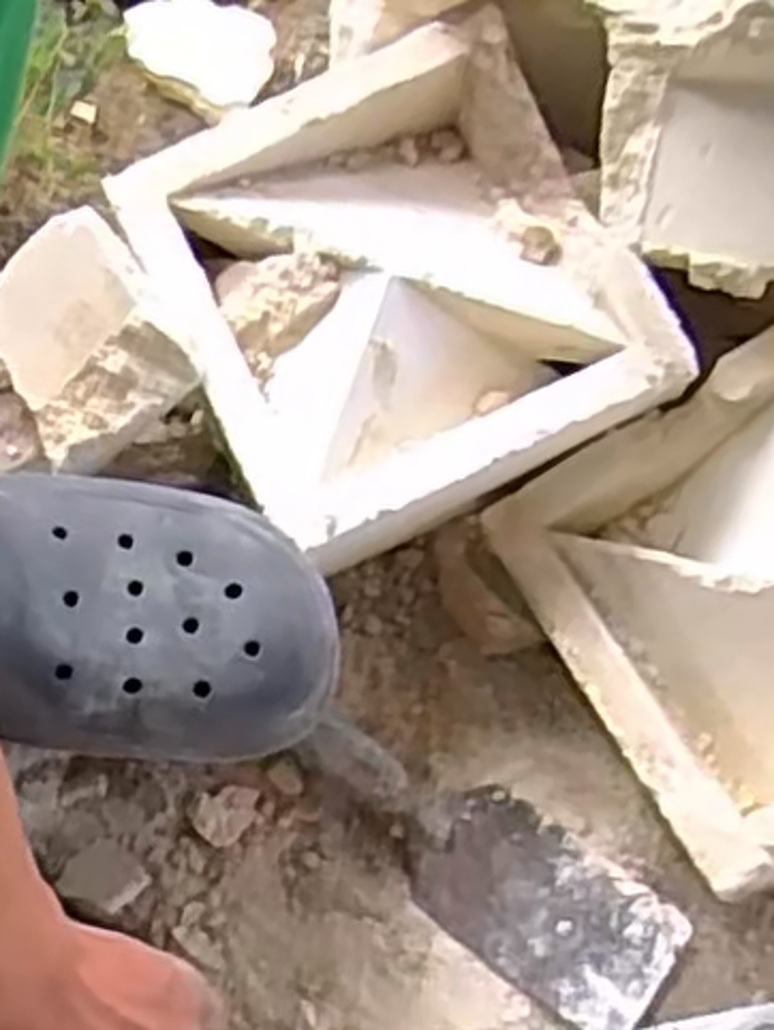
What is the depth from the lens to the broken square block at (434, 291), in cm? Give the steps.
Edges: (296, 86), (509, 485)
True size across the line of sight: about 20.9 cm
Apparent size = sqrt((509 - 296)^2 + (485 - 86)^2) = 452 px
Focal length: about 1340 px
Depth = focal length * true size / apparent size = 1340 * 20.9 / 452 = 62.0 cm
